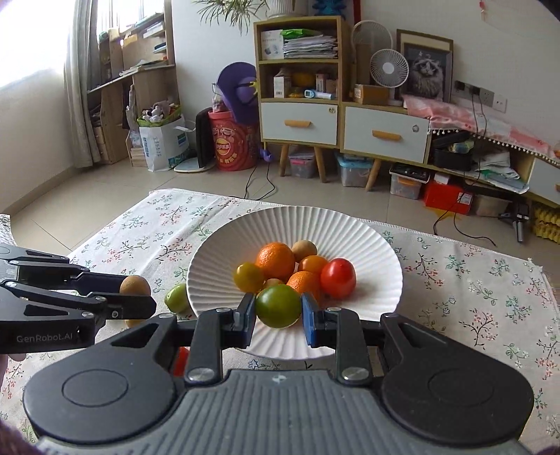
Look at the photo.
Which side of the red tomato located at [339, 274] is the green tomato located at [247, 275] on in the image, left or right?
left
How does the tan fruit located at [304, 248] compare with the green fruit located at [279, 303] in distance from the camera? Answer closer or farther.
farther
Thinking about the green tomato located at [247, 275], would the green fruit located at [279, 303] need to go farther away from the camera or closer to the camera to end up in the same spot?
farther
